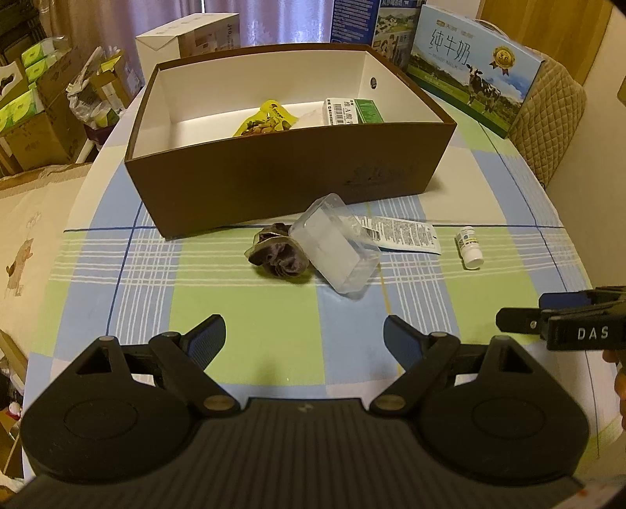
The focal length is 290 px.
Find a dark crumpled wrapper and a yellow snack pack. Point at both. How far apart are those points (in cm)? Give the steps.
Dark crumpled wrapper: pixel (280, 257), depth ~ 25.8 cm
Yellow snack pack: pixel (266, 119), depth ~ 41.9 cm
Difference across the image ~ 21.1 cm
Depth difference = 41.9 - 25.8 = 16.1 cm
Total distance = sqrt(difference across the image**2 + depth difference**2) = sqrt(21.1**2 + 16.1**2) = 26.5 cm
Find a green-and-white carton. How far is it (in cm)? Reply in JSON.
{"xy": [352, 111], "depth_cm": 33.9}
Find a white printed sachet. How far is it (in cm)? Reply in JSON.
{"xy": [403, 231], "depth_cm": 32.7}
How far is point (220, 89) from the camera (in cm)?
40.1
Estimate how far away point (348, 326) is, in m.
0.268
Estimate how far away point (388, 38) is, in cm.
44.0
